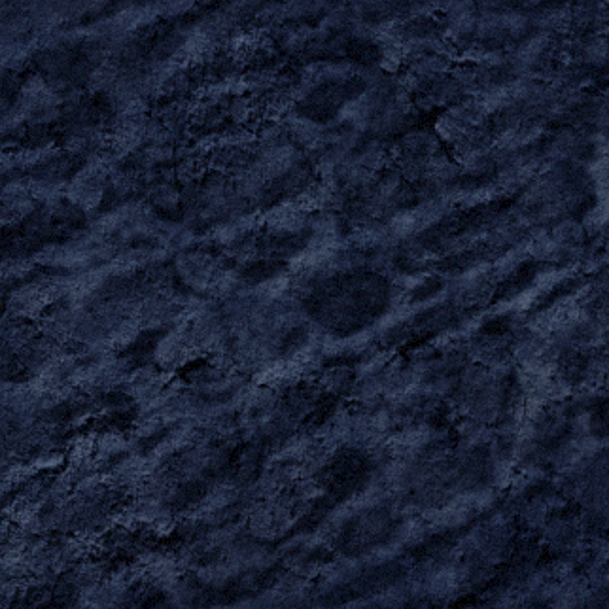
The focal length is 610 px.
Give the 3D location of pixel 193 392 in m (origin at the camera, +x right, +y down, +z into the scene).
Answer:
(-0.30, 0.23, 1.72)

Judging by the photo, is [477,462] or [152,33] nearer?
[152,33]

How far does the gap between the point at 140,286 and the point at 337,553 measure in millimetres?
917

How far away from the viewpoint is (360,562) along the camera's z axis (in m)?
1.80

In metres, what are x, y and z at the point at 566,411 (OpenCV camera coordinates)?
(0.76, 0.29, 1.79)

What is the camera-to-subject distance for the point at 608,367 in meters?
1.79

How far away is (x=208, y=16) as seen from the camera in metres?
1.62

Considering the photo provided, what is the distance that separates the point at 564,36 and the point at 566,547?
58.4 inches

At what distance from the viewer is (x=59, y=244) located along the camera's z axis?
1.66 meters

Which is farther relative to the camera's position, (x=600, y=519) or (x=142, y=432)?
(x=600, y=519)

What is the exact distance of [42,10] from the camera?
1593mm

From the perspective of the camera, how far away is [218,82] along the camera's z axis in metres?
1.64

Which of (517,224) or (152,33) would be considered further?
(517,224)

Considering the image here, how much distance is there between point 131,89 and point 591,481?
1.72 meters

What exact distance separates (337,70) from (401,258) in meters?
0.57

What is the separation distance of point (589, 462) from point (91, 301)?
148cm

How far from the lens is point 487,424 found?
1784mm

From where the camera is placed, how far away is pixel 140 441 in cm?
172

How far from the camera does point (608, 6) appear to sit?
1679 millimetres

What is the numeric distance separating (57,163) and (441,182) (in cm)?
107

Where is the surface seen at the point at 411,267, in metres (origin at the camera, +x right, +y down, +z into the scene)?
(0.31, -0.12, 1.72)
